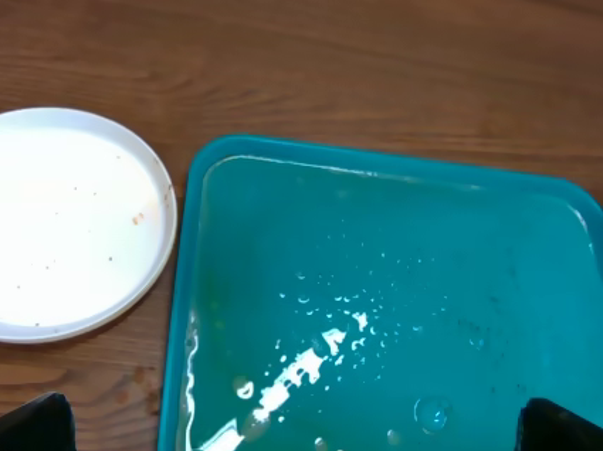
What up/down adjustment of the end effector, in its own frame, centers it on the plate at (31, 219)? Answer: Move the gripper 6 cm down.
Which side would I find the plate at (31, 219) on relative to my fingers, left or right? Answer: Left, judging by the image.
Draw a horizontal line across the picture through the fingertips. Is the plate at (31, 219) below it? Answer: No.
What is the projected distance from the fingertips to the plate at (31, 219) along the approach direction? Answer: About 26 cm, forward only.
